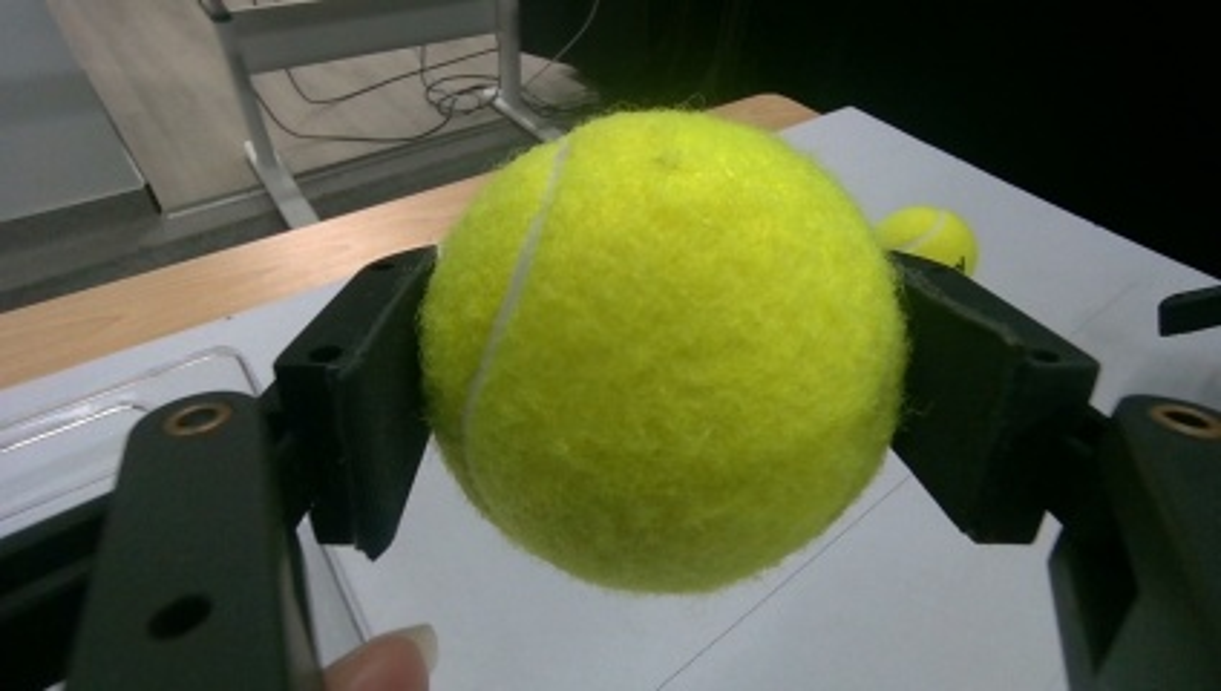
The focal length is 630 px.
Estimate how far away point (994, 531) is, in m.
0.084
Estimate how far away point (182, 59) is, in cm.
223.6
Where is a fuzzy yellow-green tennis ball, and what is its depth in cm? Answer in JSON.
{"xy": [663, 335], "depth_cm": 7.7}
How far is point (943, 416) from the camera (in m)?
0.090
